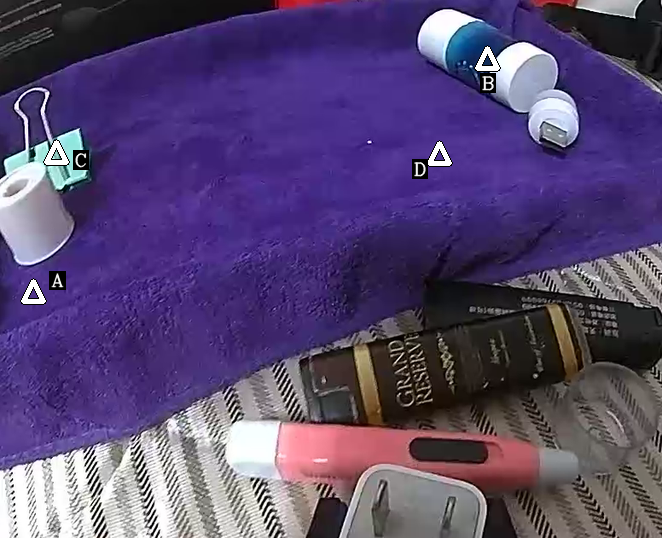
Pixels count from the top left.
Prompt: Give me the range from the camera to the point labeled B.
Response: 240 mm

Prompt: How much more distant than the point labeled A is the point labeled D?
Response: 41 mm

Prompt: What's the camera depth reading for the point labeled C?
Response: 218 mm

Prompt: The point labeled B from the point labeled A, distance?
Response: 226 mm

